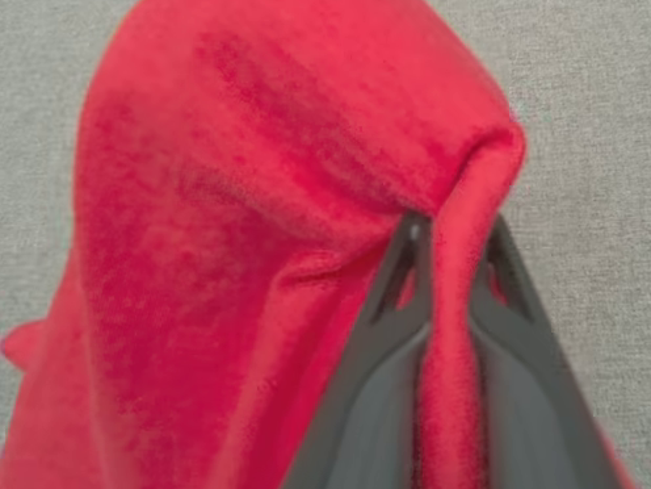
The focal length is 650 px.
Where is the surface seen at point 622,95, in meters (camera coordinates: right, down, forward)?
(0.125, -0.062, 0.254)

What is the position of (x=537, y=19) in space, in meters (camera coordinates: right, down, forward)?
(0.098, -0.105, 0.283)

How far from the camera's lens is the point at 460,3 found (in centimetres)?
29.8

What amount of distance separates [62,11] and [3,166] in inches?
4.08

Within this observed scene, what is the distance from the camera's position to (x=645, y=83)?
0.833 feet

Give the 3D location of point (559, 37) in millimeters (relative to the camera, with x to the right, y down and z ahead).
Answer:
(105, -93, 274)

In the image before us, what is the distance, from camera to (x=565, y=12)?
28.0cm

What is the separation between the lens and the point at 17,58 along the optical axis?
35.8 centimetres

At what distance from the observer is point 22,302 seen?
0.287m

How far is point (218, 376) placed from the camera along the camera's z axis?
0.416ft

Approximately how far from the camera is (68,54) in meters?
0.348

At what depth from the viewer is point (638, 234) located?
22.9cm

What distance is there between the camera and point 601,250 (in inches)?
9.07
